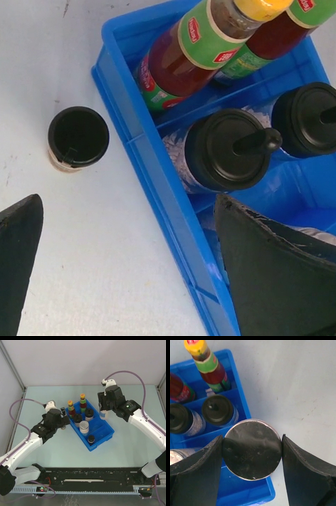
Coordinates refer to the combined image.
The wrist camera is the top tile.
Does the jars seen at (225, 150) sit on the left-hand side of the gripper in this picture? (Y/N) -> N
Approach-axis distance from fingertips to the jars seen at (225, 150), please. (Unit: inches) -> 2.7
